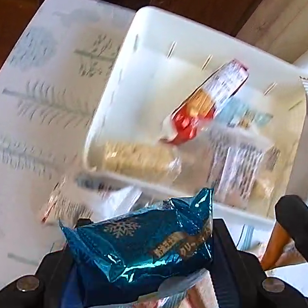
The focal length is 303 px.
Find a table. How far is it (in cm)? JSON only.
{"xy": [30, 112], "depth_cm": 39.9}
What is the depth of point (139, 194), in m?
0.339
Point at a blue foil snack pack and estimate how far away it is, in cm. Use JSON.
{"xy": [143, 251], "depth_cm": 9.8}
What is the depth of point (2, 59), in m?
1.086
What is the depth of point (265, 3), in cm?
77.4
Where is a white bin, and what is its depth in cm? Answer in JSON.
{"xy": [148, 35], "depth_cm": 43.5}
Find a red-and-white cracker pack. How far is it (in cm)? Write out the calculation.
Pixel: (205, 103)
Edges: (192, 92), (216, 116)
Size in pixels = √((216 − 192)² + (116 − 92)²) = 34 px
Real size ≈ 4.4 cm
Distance = focal length × real size / size in pixels = 303 × 4.4 / 34 = 39.2 cm
